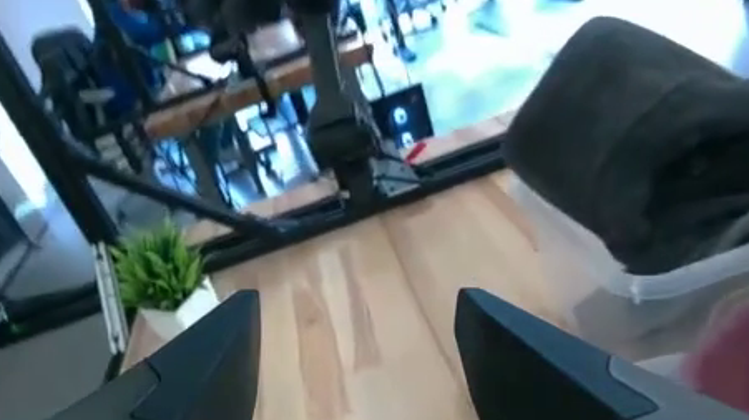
The distance separating the grey hat at (x=688, y=128) from the fingertips is 365 mm.
